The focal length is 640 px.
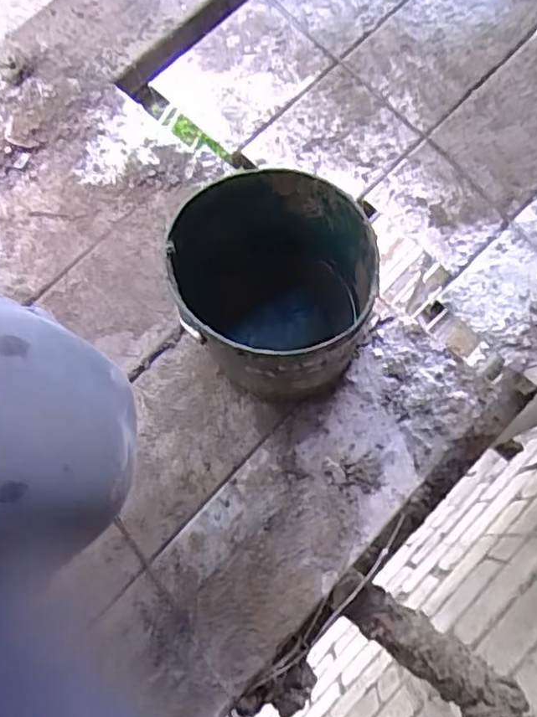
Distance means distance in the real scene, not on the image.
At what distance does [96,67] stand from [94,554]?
2.033 feet

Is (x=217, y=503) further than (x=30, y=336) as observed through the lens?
Yes

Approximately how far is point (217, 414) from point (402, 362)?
0.693 ft

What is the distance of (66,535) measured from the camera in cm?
35.2

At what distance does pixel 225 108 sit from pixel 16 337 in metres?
0.582

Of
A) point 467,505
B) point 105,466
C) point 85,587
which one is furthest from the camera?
point 467,505

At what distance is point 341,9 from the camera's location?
87.0 centimetres

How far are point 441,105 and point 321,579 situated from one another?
1.935 ft

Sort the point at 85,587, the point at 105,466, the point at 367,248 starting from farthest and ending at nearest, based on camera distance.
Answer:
the point at 85,587, the point at 367,248, the point at 105,466

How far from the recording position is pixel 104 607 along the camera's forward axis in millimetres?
655

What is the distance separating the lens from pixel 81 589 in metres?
0.661

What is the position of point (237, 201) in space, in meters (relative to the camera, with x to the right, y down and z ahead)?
(-0.028, -0.143, 0.585)

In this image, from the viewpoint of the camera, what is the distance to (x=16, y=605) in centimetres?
35.9

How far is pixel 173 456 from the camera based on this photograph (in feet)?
2.286

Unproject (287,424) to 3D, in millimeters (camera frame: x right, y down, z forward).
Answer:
(21, 72, 700)

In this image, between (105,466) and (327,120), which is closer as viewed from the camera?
(105,466)

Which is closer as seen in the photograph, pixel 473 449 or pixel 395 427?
pixel 395 427

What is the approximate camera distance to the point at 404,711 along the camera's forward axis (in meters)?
1.193

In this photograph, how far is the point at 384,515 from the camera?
0.661 metres

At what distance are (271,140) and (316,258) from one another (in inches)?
9.98

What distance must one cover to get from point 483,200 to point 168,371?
42.2cm

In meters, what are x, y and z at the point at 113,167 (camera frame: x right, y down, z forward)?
(-0.192, -0.237, 0.806)

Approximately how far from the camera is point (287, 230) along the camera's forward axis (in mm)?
617
